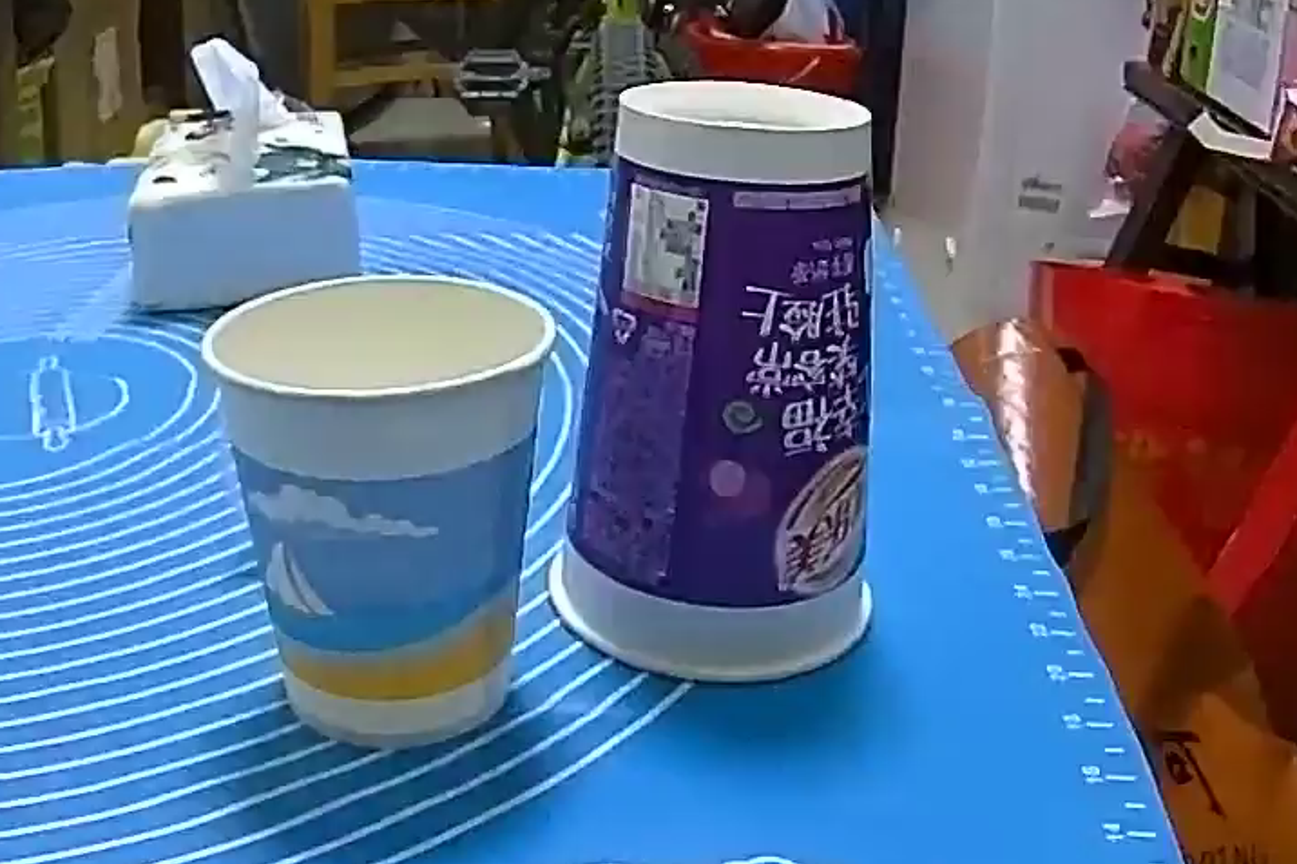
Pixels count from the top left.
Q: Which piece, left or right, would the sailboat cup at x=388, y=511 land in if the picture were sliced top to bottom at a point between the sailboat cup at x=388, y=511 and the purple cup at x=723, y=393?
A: Left
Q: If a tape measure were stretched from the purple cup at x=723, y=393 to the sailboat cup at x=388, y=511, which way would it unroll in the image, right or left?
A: Left
